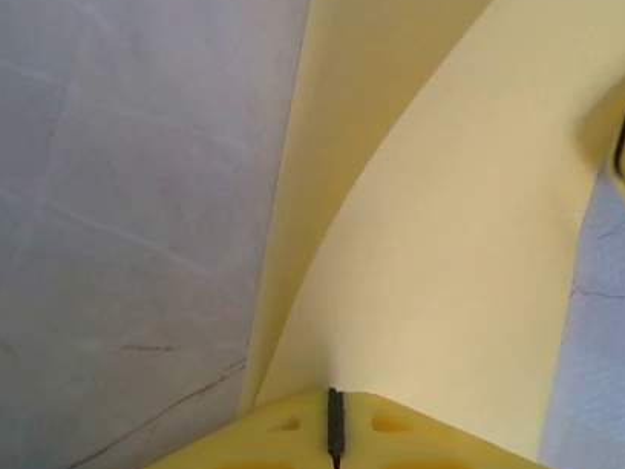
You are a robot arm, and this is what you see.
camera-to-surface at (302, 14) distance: 7.4 centimeters.
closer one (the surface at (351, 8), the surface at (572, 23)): The surface at (351, 8).
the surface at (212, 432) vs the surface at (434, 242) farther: The surface at (434, 242).
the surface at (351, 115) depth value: 8.4 centimeters.
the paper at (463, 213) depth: 11.1 centimeters.
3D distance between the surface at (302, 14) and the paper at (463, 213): 5.3 centimeters.
